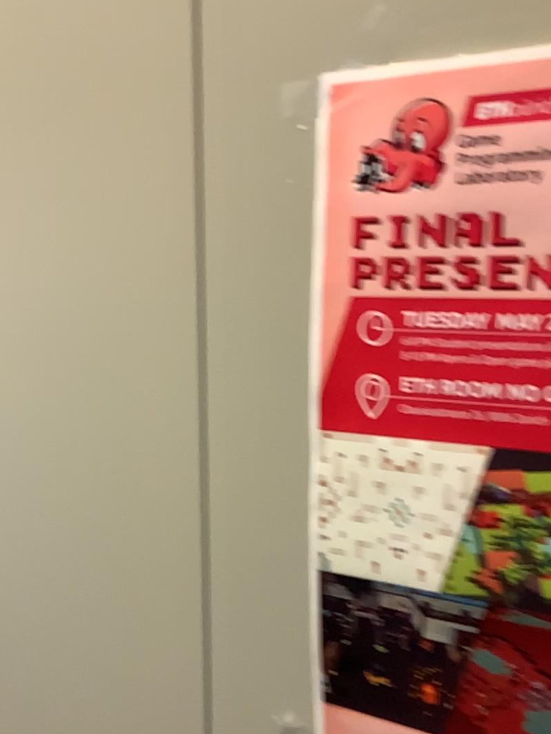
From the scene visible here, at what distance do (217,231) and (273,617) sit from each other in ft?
0.78

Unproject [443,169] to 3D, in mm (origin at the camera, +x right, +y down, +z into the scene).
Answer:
(86, -100, 574)

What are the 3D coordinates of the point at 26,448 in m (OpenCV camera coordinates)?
(-0.18, 0.06, 0.78)

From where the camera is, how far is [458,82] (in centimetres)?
57

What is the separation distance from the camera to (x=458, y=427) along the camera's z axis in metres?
0.58

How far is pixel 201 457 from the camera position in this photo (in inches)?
27.2

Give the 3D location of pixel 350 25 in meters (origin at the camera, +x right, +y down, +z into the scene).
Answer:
(0.04, -0.18, 0.60)

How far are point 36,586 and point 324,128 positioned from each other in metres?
0.39

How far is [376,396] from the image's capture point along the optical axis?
60 cm

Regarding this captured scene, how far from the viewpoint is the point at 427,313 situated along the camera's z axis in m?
0.58

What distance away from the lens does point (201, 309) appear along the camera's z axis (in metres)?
0.68

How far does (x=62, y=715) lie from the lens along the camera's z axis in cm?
79

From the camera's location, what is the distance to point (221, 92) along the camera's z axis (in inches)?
25.7

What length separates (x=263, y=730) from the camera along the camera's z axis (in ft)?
2.23

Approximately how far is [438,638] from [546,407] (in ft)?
0.48
